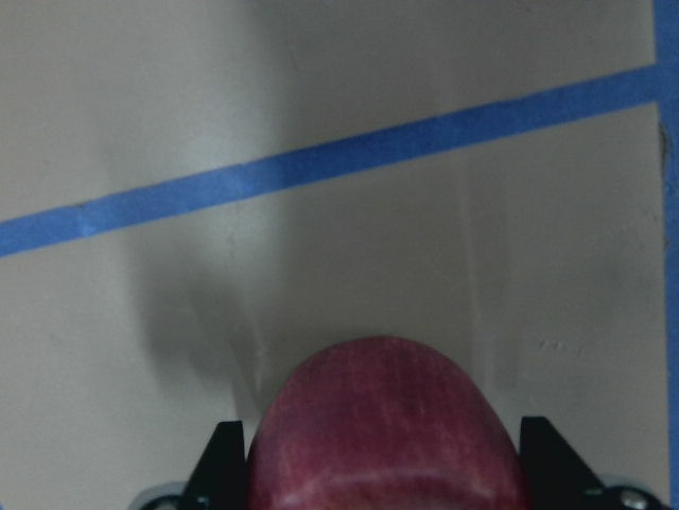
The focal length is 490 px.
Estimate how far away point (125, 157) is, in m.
0.13
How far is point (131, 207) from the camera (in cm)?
13.8
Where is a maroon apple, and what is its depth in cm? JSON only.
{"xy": [378, 425], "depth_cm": 12.0}
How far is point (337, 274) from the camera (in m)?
0.15
